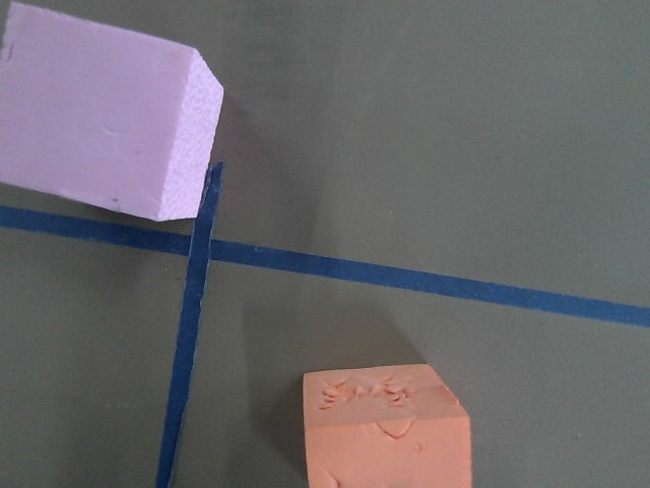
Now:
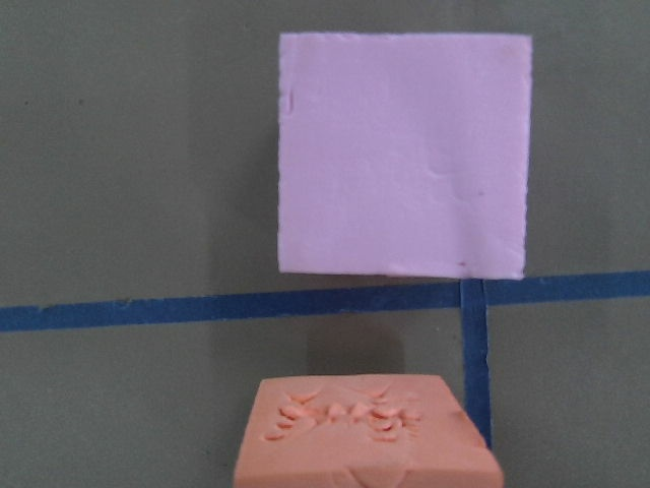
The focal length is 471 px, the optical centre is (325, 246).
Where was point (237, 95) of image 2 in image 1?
hidden
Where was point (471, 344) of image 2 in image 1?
[191, 287]
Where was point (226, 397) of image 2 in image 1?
out of view
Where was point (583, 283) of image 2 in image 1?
[287, 258]
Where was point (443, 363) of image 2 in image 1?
[165, 298]
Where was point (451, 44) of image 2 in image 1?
[135, 39]
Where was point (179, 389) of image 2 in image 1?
out of view
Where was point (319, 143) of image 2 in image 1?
[25, 88]
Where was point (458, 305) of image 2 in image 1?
[186, 254]
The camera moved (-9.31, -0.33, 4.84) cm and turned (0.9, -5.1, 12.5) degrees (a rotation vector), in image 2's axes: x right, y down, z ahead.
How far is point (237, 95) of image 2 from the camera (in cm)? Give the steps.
In image 1: hidden, so can't triangulate
Depth ~ 17.5 cm
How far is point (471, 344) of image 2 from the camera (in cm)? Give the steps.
In image 1: (191, 287)
Lens distortion: small
Corrected for the turn = (191, 287) rotated by (-0.9, 5.1, -12.5) degrees = (247, 317)
Shift in x = 247 - 471 = -224 px
Pixels from centre = 247 - 325 = -78 px
Depth = (focal length * move right - pixels from centre * move ahead) / shift = (471 * (-9.31) - (-78) * 4.84) / (-224) = (-4385.01 - (-377.52)) / (-224) = -4007.49 / (-224) = 17.9 cm
